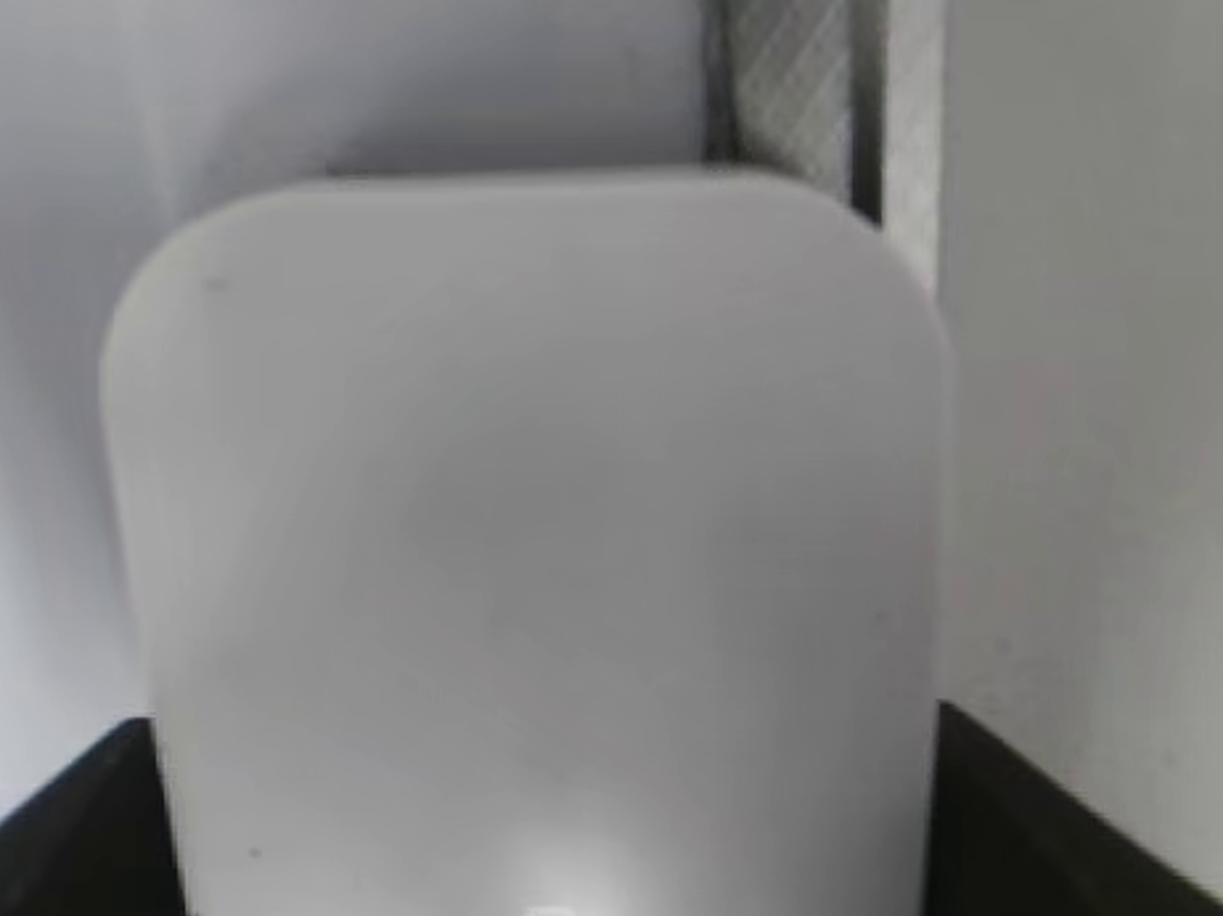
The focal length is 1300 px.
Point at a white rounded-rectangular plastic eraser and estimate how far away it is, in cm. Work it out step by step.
Location: (525, 705)
Endpoints: (152, 688), (933, 688)
Span in the image = 933 - 152 = 781 px
Actual span ~ 6.0 cm
Depth = focal length * actual span / span in the image = 1300 * 6.0 / 781 = 10.0 cm
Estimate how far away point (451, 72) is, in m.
0.12
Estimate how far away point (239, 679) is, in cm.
10.0
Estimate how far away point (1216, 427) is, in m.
0.14
